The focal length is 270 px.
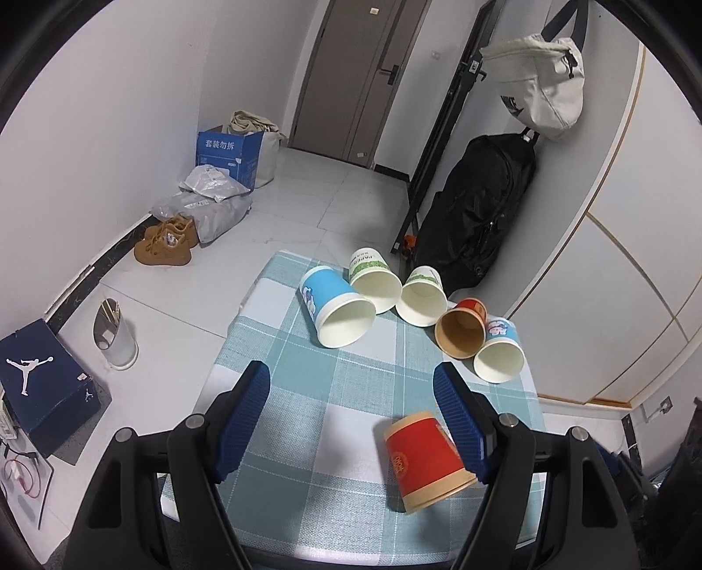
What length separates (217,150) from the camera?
107.3cm

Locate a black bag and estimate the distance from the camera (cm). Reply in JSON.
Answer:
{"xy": [479, 214], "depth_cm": 53.6}

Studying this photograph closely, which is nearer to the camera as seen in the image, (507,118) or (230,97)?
(507,118)

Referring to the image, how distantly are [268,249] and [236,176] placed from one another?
46.9 cm

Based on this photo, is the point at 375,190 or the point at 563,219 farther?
the point at 375,190

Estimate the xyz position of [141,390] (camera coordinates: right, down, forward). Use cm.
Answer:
(-55.4, 24.2, 53.0)

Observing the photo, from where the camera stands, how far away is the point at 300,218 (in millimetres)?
1353

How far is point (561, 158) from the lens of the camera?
389 mm

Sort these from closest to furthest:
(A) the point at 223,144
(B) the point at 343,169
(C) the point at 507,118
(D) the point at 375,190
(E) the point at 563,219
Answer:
(E) the point at 563,219 < (C) the point at 507,118 < (A) the point at 223,144 < (D) the point at 375,190 < (B) the point at 343,169

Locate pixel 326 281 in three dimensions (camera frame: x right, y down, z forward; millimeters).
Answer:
(-27, -21, 308)

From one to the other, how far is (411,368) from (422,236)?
52.6cm

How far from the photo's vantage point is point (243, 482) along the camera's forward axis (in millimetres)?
176

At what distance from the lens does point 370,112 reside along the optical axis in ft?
6.70

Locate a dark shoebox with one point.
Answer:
(43,386)

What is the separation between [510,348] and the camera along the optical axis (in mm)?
311

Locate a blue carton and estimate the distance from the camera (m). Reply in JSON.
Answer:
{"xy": [230, 152], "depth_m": 1.088}

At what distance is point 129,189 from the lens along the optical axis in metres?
0.73

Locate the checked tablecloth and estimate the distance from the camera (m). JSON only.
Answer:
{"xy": [334, 386], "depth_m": 0.276}

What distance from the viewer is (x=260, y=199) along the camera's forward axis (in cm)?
140.5

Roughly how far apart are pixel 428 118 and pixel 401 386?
252.7 cm

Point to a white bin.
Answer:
(116, 337)

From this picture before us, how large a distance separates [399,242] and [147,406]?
1.22m
